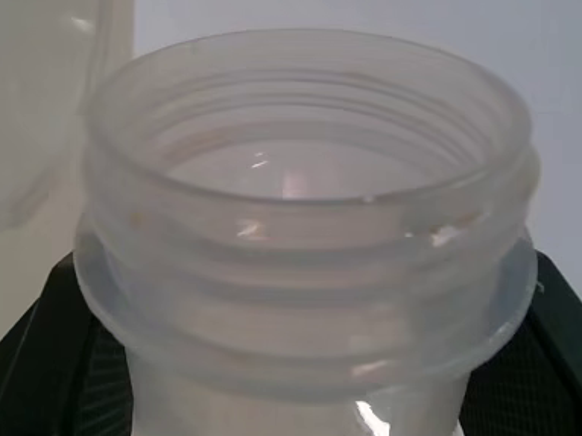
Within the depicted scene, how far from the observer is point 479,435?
8.0 centimetres

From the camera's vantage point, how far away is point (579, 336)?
0.230 feet

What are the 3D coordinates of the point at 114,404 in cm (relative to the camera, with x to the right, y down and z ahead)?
(-2.1, 2.2, 7.0)

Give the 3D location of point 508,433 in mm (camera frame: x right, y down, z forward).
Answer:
(26, 26, 74)

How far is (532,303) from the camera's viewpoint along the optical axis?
0.073 metres

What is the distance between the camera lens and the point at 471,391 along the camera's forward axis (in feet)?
0.265

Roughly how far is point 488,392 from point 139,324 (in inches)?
1.73

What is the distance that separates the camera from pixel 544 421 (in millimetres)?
69

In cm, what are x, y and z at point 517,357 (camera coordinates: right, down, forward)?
(2.6, 1.6, 7.2)

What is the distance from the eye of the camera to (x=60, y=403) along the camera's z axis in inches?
2.34

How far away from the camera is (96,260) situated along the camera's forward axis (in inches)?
2.83

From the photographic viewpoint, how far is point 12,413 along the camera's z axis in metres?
0.059

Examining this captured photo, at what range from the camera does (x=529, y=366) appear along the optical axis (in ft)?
0.231
